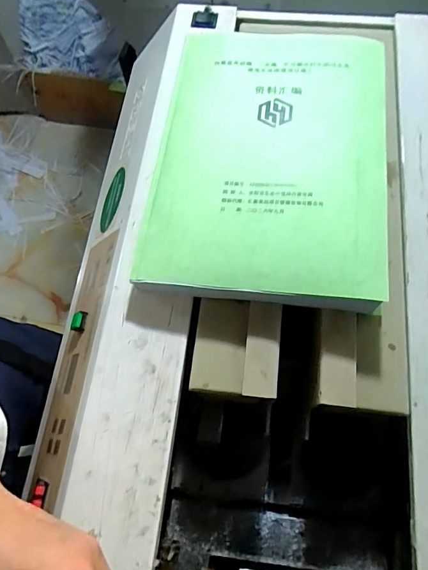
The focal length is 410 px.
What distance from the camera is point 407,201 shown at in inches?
16.37

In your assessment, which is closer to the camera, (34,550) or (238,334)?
(34,550)

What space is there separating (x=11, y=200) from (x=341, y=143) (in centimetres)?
143.4

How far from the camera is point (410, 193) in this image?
41.9cm

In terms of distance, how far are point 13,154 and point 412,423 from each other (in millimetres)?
1728

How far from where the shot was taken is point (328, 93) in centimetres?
40.2

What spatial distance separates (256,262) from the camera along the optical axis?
0.34 metres

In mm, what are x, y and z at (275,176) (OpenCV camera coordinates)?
(55, -98, 373)

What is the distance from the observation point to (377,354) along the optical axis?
35.1cm

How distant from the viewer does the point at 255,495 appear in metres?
0.40

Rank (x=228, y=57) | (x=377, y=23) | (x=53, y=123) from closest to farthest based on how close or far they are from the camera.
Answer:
1. (x=228, y=57)
2. (x=377, y=23)
3. (x=53, y=123)

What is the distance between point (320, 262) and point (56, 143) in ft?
5.10

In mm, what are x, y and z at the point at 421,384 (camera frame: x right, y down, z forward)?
(173, 83, 343)

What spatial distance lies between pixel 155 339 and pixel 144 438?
0.272 feet

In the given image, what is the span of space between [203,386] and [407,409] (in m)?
0.17

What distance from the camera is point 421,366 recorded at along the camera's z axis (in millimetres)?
348

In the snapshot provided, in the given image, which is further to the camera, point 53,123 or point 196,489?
point 53,123

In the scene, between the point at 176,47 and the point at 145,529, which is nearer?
the point at 145,529

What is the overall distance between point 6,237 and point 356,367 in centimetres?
143.6

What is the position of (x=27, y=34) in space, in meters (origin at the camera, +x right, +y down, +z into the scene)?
(-0.689, -0.923, 1.539)

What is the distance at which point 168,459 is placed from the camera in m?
0.33

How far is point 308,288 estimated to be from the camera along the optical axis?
33.0 cm

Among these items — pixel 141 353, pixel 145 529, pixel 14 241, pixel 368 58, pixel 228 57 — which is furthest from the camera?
pixel 14 241
